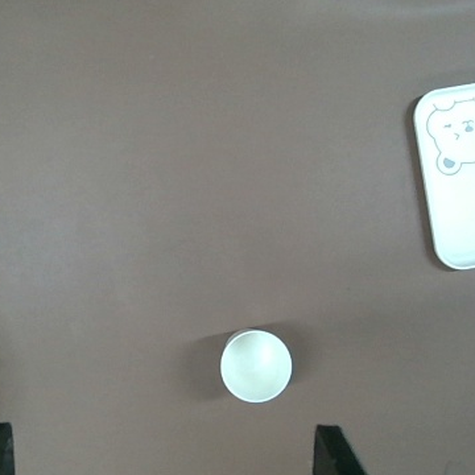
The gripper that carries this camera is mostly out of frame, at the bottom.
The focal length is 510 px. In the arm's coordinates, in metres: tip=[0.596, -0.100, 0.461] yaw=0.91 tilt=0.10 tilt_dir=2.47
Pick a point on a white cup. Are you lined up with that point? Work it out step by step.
White cup: pixel (257, 358)
Spot straight below the gripper: (187, 314)
Gap right in the picture ≈ 0.077 m
Gap up in the picture ≈ -0.043 m
Picture right, in the arm's axes = (cos(yaw), sin(yaw)) = (cos(0.91), sin(0.91)) = (0.614, 0.790)
Picture up, in the arm's axes = (-sin(yaw), cos(yaw)) = (-0.790, 0.614)
Move = gap right × picture right + gap up × picture up = 0.077 × (0.614, 0.790) + (-0.043) × (-0.790, 0.614) = (0.081, 0.034) m
New position = tip + move = (0.596, -0.100) + (0.081, 0.034) = (0.677, -0.066) m
Length of the move = √(0.081² + 0.034²) = 0.088 m
Lined up (within 0.02 m)? 0.088 ≥ 0.02, so no
